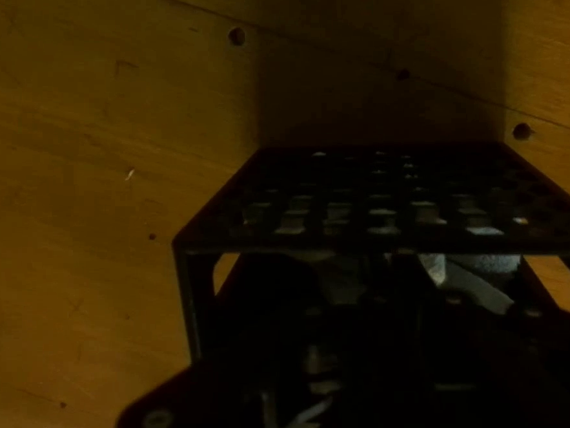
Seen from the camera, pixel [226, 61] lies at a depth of 26 centimetres.
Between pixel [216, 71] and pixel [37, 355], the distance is 26 centimetres.
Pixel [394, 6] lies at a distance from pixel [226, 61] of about 9 centimetres.
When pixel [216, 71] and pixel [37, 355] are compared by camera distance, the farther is pixel [37, 355].
